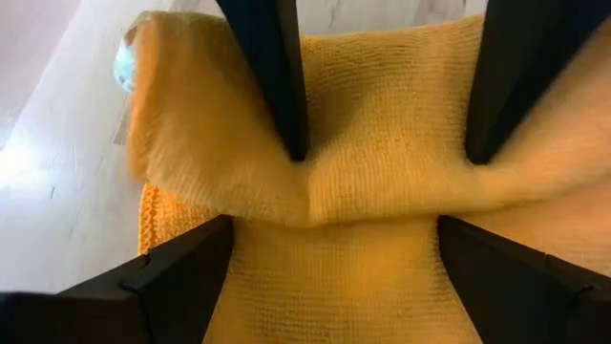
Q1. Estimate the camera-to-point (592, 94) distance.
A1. Approximately 8.2 centimetres.

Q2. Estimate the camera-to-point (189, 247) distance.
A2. Approximately 7.9 centimetres.

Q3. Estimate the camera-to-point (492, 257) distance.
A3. Approximately 7.9 centimetres.

